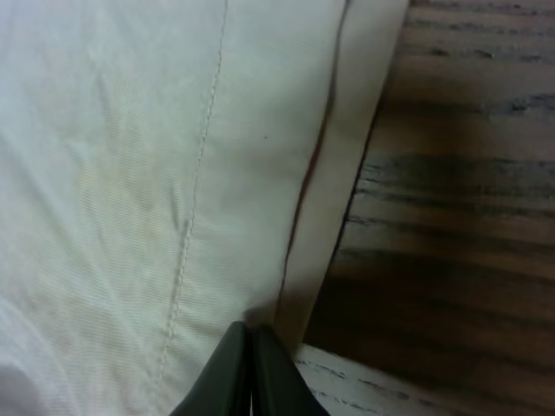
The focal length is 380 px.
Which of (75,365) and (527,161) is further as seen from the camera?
(75,365)

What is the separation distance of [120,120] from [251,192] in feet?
0.154

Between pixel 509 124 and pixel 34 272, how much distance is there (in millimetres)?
149

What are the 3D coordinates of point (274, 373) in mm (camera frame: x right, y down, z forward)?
(-1, 29, 66)

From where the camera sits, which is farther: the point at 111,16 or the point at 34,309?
the point at 34,309

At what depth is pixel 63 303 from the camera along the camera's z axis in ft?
0.412

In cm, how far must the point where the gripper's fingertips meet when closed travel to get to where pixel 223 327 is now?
1.6

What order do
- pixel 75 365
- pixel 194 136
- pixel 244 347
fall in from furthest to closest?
pixel 75 365
pixel 194 136
pixel 244 347

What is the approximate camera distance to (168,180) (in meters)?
0.108

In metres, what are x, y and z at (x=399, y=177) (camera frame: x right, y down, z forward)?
(0.028, -0.007, 0.089)

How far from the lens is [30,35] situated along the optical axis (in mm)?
115

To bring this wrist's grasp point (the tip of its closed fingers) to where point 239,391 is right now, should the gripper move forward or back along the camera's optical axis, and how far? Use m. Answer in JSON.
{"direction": "back", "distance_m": 0.031}

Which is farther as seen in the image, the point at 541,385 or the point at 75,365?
the point at 75,365

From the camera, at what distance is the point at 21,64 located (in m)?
0.118

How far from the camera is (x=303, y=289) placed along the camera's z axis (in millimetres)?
100

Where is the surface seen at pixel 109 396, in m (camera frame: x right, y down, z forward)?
(-0.058, 0.065, 0.124)

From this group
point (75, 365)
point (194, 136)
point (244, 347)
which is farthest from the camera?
point (75, 365)

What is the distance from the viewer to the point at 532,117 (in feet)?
0.261

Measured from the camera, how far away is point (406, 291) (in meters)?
0.092

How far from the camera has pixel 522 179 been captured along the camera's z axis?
0.082 metres

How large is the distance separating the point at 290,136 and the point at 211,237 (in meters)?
0.036

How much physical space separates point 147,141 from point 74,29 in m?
0.042

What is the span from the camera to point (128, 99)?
0.355 feet

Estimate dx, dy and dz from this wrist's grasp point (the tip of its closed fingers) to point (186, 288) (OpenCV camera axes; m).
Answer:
(-0.020, -0.010, 0.016)

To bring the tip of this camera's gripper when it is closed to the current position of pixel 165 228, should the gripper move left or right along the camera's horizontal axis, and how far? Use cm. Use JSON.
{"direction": "left", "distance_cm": 2.6}

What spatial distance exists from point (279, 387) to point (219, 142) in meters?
0.064

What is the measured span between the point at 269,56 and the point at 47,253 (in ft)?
0.330
